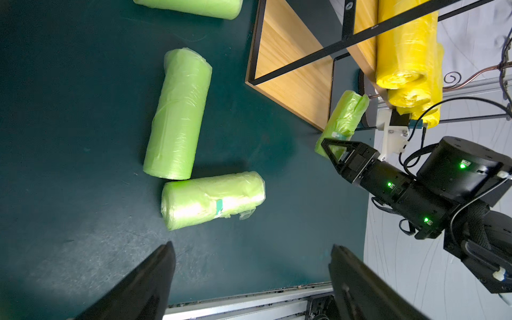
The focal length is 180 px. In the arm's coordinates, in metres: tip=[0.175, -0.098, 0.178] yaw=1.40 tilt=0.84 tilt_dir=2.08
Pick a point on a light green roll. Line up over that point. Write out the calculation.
Light green roll: pixel (196, 200)
Where the gripper would land: (174, 206)
Offset right in the picture ≈ 0.024 m
Offset up in the picture ≈ 0.003 m
Picture right, in the arm's axes = (cos(yaw), sin(yaw)) = (cos(1.40), sin(1.40)) = (0.170, 0.985)
Picture up, in the arm's axes = (-sin(yaw), cos(yaw)) = (-0.985, 0.170)
Move = offset right * picture right + offset up * picture up = 0.024 * (0.170, 0.985) + 0.003 * (-0.985, 0.170) = (0.001, 0.024) m
New position = tip + move = (0.175, -0.098) + (0.001, 0.024) = (0.176, -0.074) m
Distance to move = sqrt(0.001^2 + 0.024^2) = 0.024 m
Lined up already (within 0.02 m)? 0.024 >= 0.02, so no
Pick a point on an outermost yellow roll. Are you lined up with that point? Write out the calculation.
Outermost yellow roll: pixel (402, 44)
Where the gripper would land: (174, 206)
Offset right in the picture ≈ 0.188 m
Offset up in the picture ≈ 0.164 m
Picture right, in the arm's axes = (cos(yaw), sin(yaw)) = (cos(1.40), sin(1.40)) = (0.170, 0.985)
Picture up, in the arm's axes = (-sin(yaw), cos(yaw)) = (-0.985, 0.170)
Move = offset right * picture right + offset up * picture up = 0.188 * (0.170, 0.985) + 0.164 * (-0.985, 0.170) = (-0.130, 0.213) m
New position = tip + move = (0.175, -0.098) + (-0.130, 0.213) = (0.045, 0.115) m
Distance to move = sqrt((-0.130)^2 + 0.213^2) = 0.250 m
Lined up (within 0.02 m)? 0.250 >= 0.02, so no
